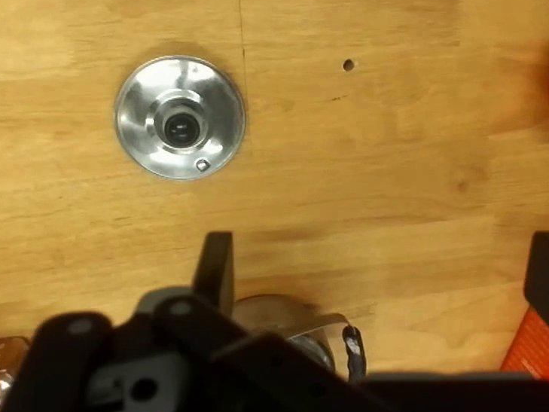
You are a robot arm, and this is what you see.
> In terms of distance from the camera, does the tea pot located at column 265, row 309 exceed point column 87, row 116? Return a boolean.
true
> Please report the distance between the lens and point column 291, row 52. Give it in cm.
40.2 cm, roughly.
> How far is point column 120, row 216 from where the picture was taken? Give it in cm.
Approximately 43.8 cm.
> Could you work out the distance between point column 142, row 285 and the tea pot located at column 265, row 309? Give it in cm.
Roughly 10.5 cm in a straight line.
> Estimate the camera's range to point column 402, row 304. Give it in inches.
Its depth is about 20.2 in.
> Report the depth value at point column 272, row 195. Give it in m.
Maybe 0.448 m.
